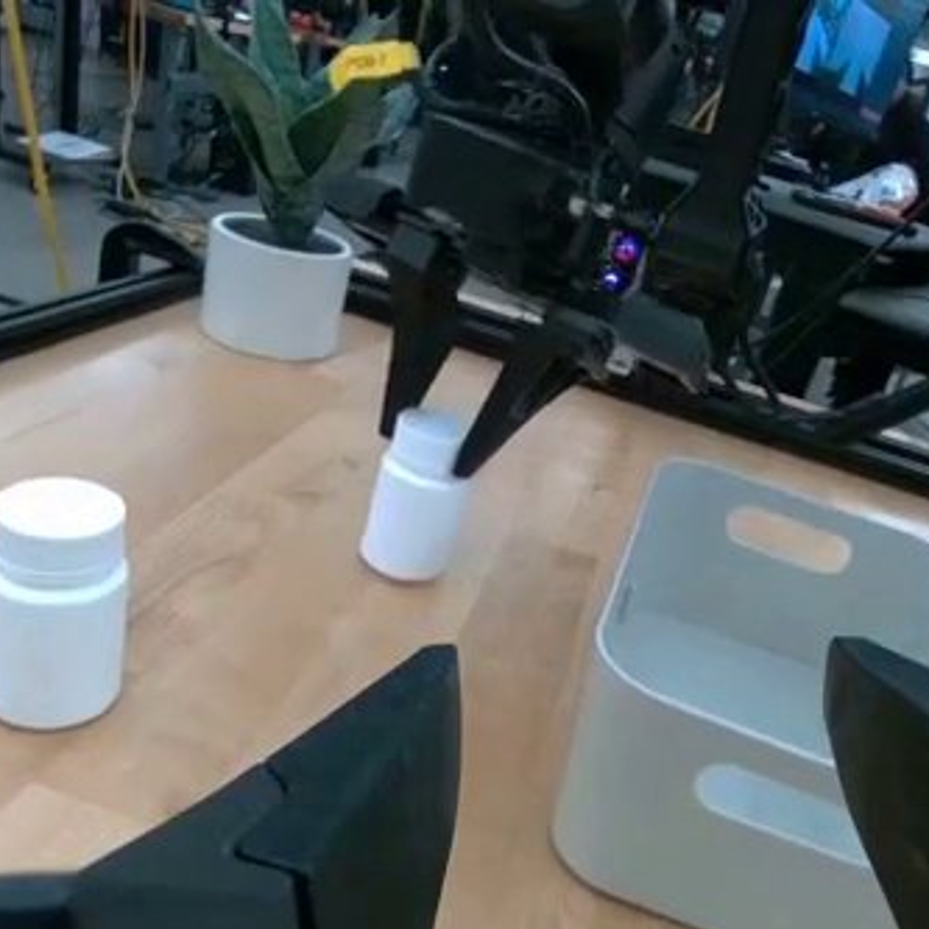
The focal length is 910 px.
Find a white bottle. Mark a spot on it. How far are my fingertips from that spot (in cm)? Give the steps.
Where the fingertips would meet: at (638, 669), depth ≈ 11.0 cm
White bottle: at (54, 567), depth ≈ 26.1 cm
Ahead = object depth - fingertip depth = 26.1 - 11.0 = 15.1 cm
Right of the fingertips ≈ -15.6 cm
Down from the fingertips ≈ -0.3 cm
Total distance = √(ahead² + right² + down²) = √(15.1² + (-15.6)² + (-0.3)²) = 21.7 cm
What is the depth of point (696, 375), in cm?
35.7
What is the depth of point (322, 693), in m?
0.336
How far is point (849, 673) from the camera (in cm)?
9.8
